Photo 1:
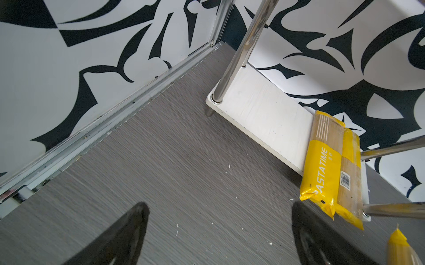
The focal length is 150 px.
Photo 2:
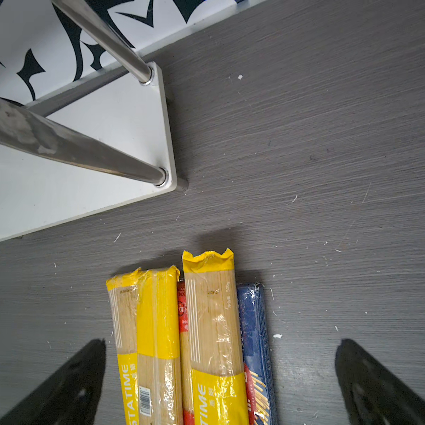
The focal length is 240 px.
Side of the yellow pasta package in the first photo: right.
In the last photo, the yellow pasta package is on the left.
